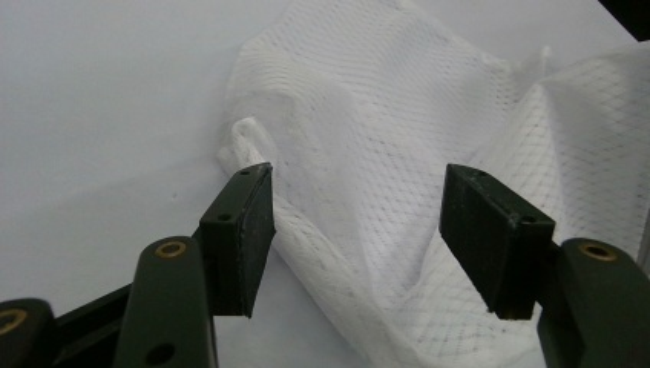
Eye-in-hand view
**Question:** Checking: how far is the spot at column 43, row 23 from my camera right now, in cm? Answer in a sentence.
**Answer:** The distance from the camera to the spot at column 43, row 23 is 15.3cm.

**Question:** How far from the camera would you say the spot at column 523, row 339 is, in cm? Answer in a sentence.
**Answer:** Relative to the camera, the spot at column 523, row 339 sits at a depth of 16.3cm.

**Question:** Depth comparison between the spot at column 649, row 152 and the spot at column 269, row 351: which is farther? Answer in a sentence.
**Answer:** From the camera's viewpoint, the farther of the spot at column 649, row 152 and the spot at column 269, row 351 is the spot at column 649, row 152.

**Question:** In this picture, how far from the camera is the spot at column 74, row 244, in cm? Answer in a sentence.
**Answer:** The distance between the lens and the spot at column 74, row 244 is 12.3cm.

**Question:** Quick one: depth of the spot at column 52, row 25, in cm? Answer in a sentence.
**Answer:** In this image, the depth of the spot at column 52, row 25 is roughly 15.5cm.

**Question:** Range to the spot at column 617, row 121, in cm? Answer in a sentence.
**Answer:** Along the camera's viewing axis, the spot at column 617, row 121 is 17.9cm out.

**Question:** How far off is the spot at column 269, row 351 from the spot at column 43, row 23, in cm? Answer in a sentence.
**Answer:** The segment joining the spot at column 43, row 23 and the spot at column 269, row 351 has a length of 17.9cm.

